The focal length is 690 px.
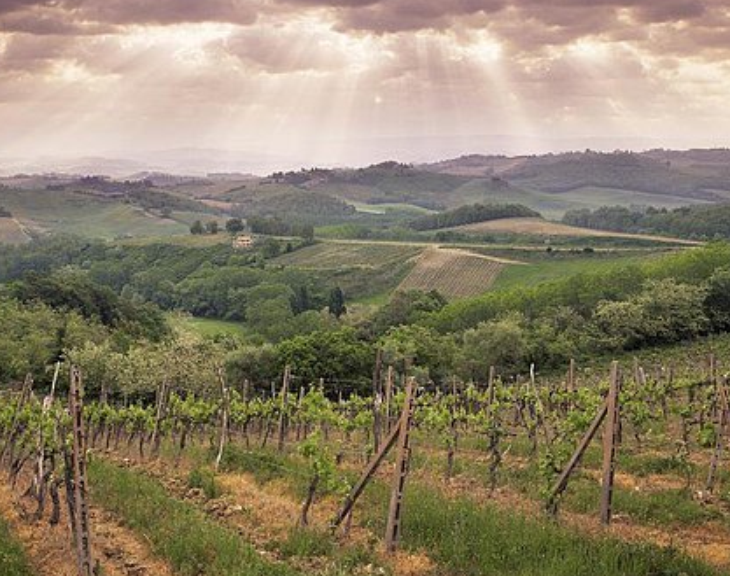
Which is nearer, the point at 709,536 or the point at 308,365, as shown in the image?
the point at 709,536

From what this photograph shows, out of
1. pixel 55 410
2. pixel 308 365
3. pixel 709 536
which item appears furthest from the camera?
pixel 308 365

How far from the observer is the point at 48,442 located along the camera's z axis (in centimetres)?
1592

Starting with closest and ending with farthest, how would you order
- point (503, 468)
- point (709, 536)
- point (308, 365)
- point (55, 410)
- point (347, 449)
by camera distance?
point (709, 536), point (55, 410), point (503, 468), point (347, 449), point (308, 365)

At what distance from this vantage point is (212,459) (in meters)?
23.0

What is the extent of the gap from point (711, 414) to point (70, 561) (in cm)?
1743

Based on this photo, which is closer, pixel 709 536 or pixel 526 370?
pixel 709 536

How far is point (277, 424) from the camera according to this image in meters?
36.3

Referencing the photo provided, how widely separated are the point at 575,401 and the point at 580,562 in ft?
55.3

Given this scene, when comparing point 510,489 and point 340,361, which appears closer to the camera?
point 510,489

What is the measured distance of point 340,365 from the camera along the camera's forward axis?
6578 cm

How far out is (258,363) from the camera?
6765 cm

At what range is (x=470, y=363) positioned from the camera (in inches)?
2729

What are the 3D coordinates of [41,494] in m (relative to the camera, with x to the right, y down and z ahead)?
(-7.33, 4.66, 15.91)

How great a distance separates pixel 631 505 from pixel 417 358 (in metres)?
57.3

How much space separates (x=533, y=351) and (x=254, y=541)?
196 ft

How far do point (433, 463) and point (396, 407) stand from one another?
624 cm

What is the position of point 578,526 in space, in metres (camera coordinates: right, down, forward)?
(4.19, 4.66, 13.87)

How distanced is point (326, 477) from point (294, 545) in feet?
5.27

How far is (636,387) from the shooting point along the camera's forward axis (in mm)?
27870

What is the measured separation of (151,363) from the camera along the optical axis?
63724 millimetres

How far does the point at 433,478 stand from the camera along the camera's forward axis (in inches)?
757

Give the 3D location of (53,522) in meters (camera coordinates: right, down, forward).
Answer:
(-6.83, 5.12, 15.45)
